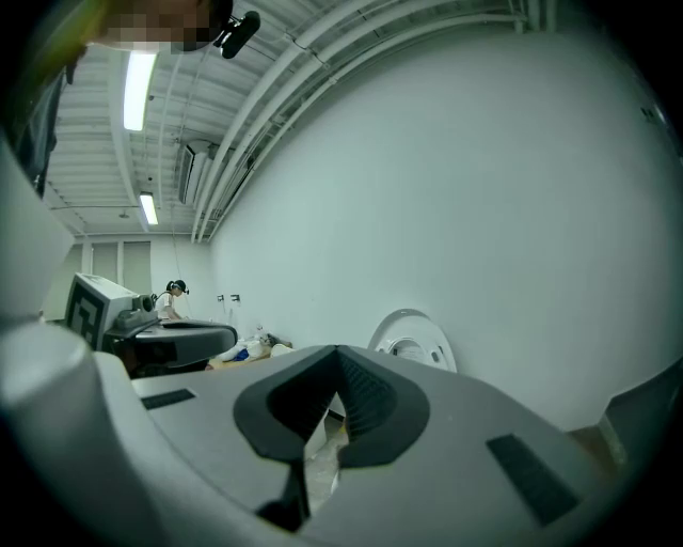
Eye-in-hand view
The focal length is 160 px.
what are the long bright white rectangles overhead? They're ceiling light fixtures, switched on.
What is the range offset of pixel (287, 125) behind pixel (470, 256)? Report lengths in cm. The distance from the camera to pixel (287, 125) exceeds that to pixel (470, 256) by 52 centimetres.
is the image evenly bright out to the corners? no, the corners go black
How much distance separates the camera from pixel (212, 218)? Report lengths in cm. The picture puts pixel (212, 218) at a depth of 254 centimetres.
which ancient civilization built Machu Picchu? Machu Picchu was built by the Inca in the 15th century.
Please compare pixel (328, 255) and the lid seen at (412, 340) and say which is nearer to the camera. Of pixel (328, 255) and the lid seen at (412, 340), nearest the camera position is the lid seen at (412, 340).
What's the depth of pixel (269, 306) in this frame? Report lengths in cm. The camera's distance to pixel (269, 306) comes out to 152 centimetres.
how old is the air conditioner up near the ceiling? can't tell from a photo
